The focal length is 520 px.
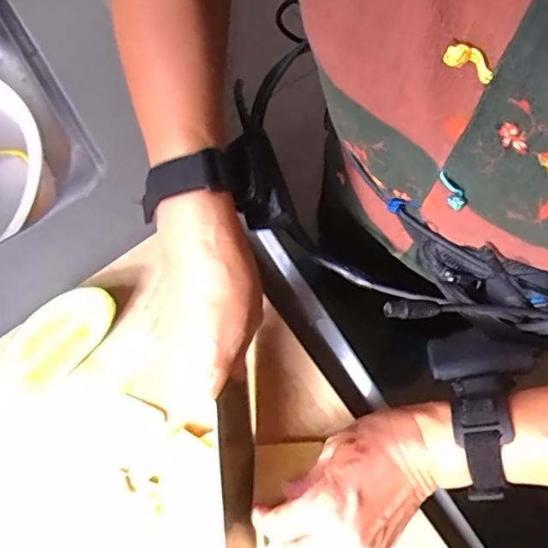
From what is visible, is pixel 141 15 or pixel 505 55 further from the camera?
pixel 141 15

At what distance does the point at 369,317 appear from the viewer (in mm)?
1239

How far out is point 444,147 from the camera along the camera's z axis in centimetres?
24.1

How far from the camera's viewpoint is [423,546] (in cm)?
41.9

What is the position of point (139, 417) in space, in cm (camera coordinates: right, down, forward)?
(-10.9, 11.6, 45.6)

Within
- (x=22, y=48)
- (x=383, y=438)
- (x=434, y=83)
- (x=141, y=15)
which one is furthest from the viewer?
(x=22, y=48)

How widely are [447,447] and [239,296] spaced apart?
0.162 m

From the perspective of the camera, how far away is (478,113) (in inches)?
8.31

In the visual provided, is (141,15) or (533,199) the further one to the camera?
(141,15)

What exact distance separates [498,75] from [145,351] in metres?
0.371

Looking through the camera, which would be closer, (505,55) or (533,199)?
(505,55)

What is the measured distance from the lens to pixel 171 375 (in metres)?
0.469

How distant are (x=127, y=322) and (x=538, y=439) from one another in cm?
32.9

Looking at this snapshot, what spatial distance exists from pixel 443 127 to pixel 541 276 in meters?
0.215

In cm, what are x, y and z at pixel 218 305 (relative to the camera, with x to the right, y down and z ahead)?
(-3.4, 1.8, 33.3)

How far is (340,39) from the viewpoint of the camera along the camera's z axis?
9.30 inches

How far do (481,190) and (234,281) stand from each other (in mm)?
161

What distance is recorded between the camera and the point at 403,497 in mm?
337

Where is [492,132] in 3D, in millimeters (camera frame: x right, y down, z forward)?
(94, -61, 213)

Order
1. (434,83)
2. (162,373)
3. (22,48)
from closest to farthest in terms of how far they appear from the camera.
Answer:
(434,83) → (162,373) → (22,48)

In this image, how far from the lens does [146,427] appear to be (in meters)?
0.455

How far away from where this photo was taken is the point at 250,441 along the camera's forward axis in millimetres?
443

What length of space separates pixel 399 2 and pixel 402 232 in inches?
9.45
